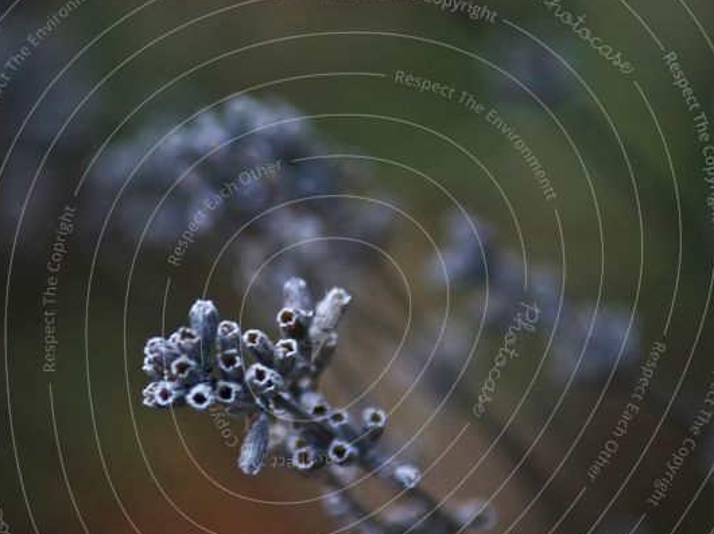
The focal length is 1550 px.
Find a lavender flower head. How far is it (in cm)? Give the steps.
Position in the image: (240, 190)
Opposite edges: (94, 168), (391, 211)
Size in the image = √((391 - 94)² + (211 - 168)²) = 300 px
True size ≈ 2.9 cm
Depth = focal length × true size / size in the image = 1550 × 2.9 / 300 = 15.0 cm
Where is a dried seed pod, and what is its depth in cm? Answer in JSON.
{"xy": [326, 318], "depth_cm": 11.6}
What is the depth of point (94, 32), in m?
0.191
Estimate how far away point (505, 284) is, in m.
0.152
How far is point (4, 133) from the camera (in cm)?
16.7
